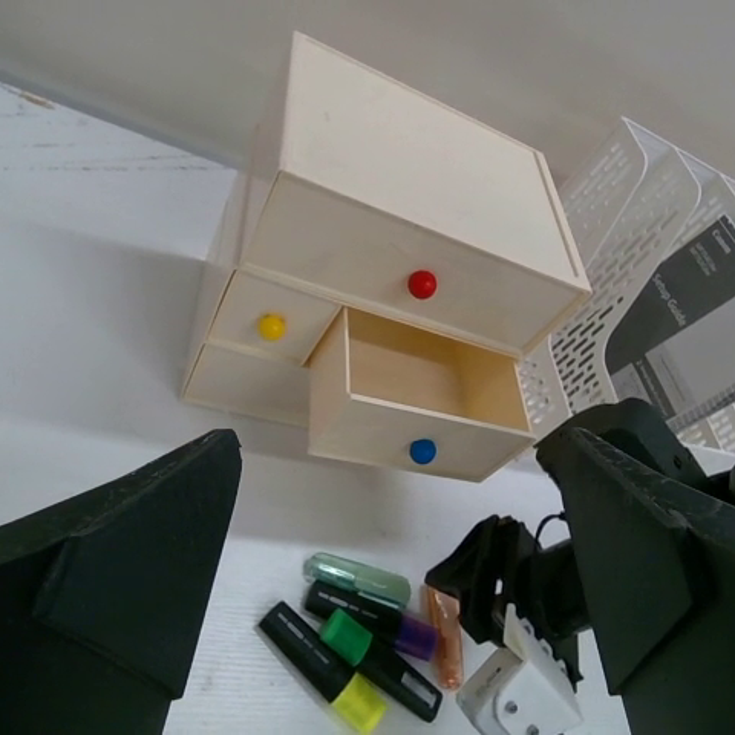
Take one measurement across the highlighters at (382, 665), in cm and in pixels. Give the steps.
Actual span ≈ 2.6 cm
Endpoints: (370, 681), (395, 652)
Span in the image = sqrt((395 - 370)^2 + (681 - 652)^2) = 38 px
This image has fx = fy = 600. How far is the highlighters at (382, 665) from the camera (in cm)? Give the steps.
Distance = focal length * actual span / span in the image = 600 * 2.6 / 38 = 41.1 cm
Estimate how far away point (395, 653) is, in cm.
43.4
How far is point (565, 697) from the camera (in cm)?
32.3
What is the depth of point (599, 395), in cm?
66.5
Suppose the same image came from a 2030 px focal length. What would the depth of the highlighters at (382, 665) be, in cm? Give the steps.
Distance = focal length * actual span / span in the image = 2030 * 2.6 / 38 = 138.9 cm
